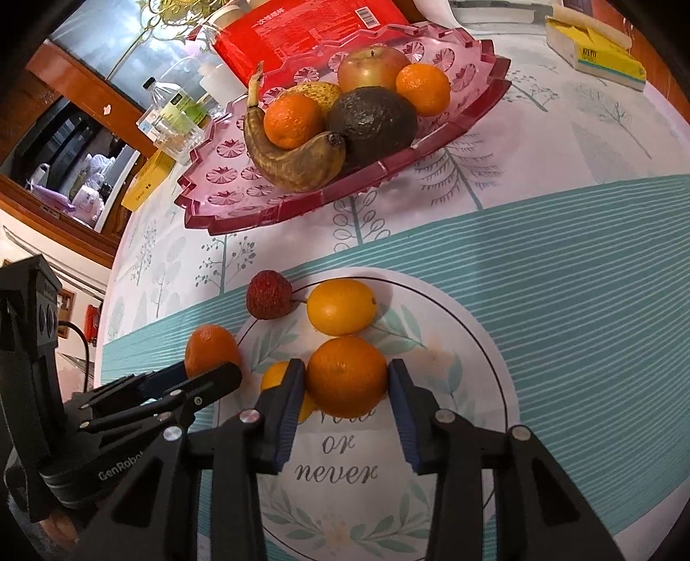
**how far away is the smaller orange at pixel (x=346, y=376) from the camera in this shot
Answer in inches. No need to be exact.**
4 inches

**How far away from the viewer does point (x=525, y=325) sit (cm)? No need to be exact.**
11 centimeters

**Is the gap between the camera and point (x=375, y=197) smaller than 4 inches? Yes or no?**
No

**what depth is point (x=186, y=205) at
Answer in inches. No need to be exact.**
6 inches

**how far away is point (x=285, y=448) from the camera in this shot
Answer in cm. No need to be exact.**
7 centimeters

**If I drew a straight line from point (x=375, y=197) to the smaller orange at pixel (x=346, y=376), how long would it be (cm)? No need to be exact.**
12 centimeters

